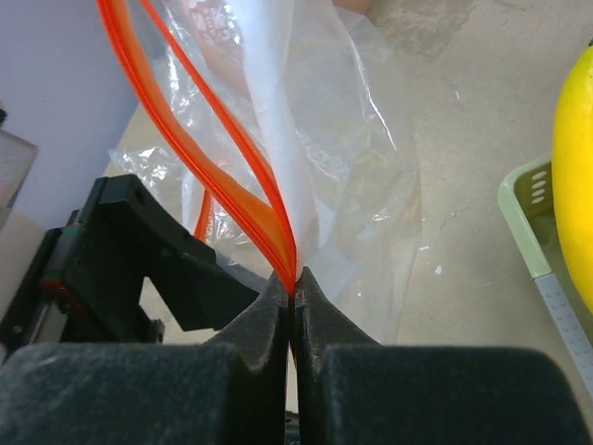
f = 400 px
what depth is the surface at (67, 337) at
14.6 cm.

Is the camera more than 37 cm away from the surface at (34, 184)? Yes or no?
Yes.

How far away from the viewer does the surface at (98, 62) sit?
55.5 cm.

Taking 7 cm as the threshold, is the surface at (104, 322) beyond it from the camera? Yes or no?
Yes.

Distance of the surface at (15, 161) from the lens?
10.8 cm.

Let me know the depth of the surface at (47, 117).
53.0 cm.

